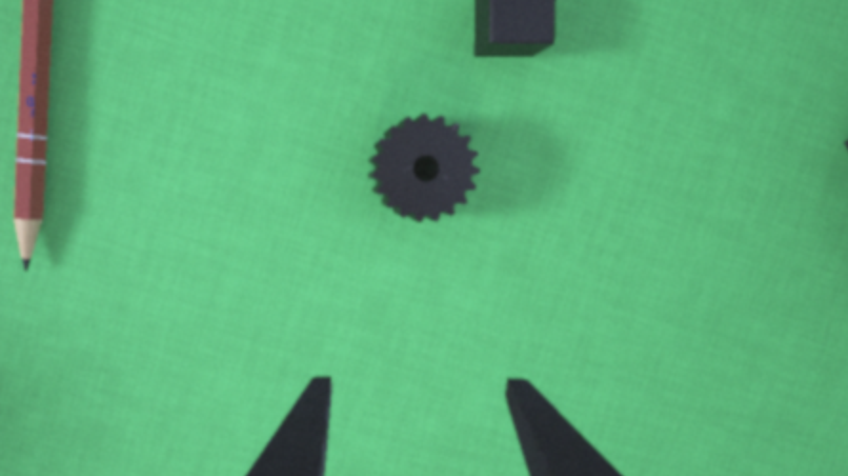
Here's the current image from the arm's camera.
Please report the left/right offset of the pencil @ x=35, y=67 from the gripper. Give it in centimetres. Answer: Left 11.9 centimetres.
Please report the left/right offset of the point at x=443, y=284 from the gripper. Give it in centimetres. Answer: Right 1.9 centimetres.
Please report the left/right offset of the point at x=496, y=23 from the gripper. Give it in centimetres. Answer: Right 3.3 centimetres.
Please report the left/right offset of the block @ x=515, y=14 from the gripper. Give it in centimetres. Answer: Right 3.9 centimetres.
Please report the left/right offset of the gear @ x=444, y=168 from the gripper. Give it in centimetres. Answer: Right 1.6 centimetres.
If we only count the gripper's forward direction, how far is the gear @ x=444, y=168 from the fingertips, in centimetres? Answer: About 9.9 centimetres.
